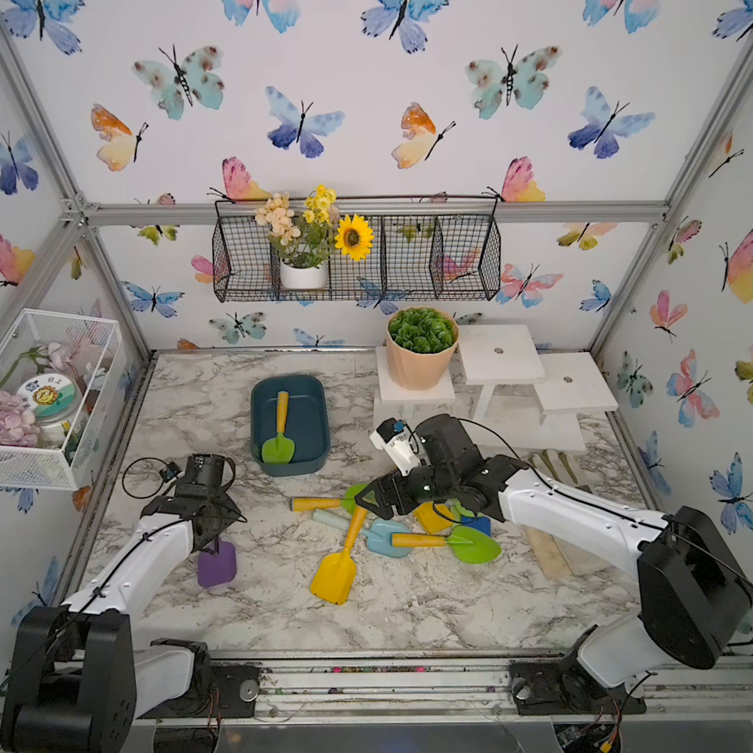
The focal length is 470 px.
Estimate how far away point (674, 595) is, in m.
0.431
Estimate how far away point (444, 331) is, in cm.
88.1
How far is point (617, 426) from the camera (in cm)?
114.2
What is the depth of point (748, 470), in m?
0.804
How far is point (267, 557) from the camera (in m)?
0.896
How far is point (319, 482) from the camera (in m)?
0.999
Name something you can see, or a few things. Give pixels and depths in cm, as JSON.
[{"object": "green shovel", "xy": [470, 543], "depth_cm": 88.9}, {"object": "terracotta pot green plant", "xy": [421, 341], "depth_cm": 85.6}]
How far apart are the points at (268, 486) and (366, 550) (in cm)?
24.4
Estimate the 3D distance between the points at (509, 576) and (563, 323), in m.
0.659
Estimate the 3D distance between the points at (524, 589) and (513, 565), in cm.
4.5
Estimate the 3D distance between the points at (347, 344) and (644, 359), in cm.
71.6
